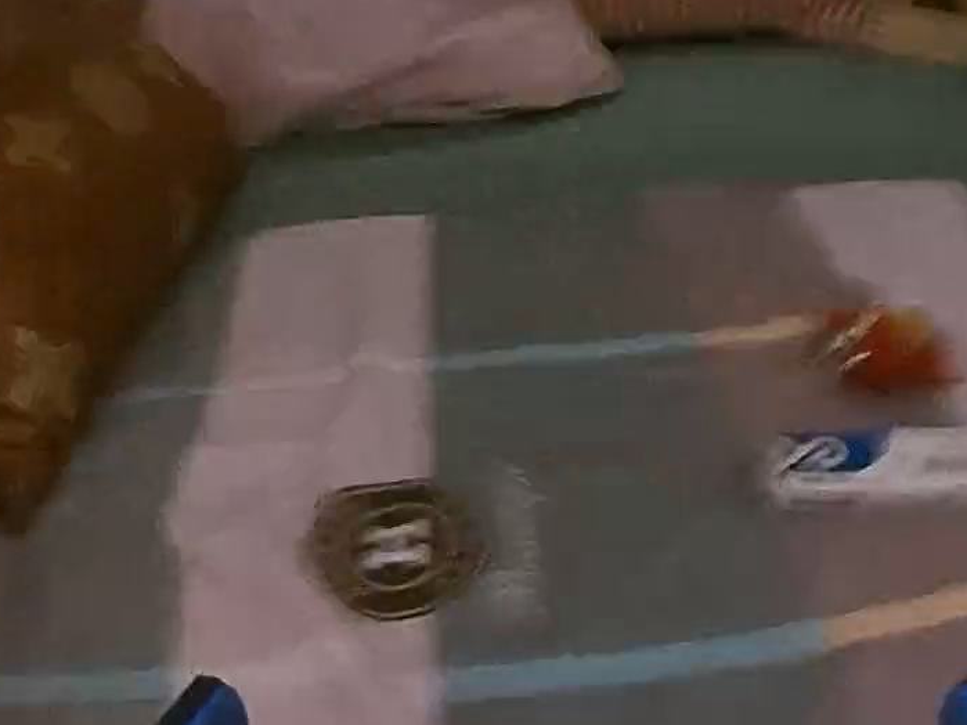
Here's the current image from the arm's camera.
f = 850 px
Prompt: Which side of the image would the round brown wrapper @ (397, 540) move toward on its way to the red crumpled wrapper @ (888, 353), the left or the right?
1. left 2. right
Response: 2

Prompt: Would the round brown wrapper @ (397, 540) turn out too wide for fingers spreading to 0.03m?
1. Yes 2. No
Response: 1

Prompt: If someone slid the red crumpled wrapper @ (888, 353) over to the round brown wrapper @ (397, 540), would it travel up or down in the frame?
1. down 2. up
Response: 1

